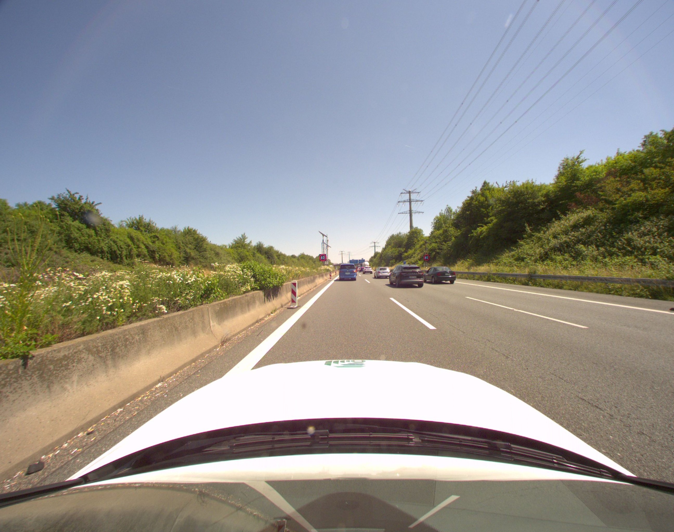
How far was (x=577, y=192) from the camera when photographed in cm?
2392

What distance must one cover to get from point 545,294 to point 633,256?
776 cm

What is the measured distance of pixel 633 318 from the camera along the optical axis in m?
6.73

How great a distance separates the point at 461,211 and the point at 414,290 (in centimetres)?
3317

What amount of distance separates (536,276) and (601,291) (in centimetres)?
504

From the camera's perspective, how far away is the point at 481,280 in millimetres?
22460

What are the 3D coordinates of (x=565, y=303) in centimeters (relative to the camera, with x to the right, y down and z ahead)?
(818, 142, 922)

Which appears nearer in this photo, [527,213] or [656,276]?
[656,276]

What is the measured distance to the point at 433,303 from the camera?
10030 mm

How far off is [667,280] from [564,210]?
21.3m

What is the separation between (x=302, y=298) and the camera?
1204cm

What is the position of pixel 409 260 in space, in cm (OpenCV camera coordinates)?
(1747, -101, 6518)

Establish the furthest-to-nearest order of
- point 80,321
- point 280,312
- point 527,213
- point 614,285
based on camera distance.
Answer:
point 527,213 > point 614,285 > point 280,312 > point 80,321

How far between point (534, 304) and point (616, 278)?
612cm

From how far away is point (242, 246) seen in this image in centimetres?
6769

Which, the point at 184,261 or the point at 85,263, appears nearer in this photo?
the point at 85,263

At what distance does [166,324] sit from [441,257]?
44.6 metres

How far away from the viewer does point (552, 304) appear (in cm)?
899

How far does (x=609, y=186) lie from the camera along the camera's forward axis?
718 inches

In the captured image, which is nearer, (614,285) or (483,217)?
(614,285)

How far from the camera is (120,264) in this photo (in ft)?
96.3

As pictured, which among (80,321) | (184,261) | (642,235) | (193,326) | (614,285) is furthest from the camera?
(184,261)

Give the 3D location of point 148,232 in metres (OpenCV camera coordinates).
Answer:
(-29.16, -4.71, 38.06)
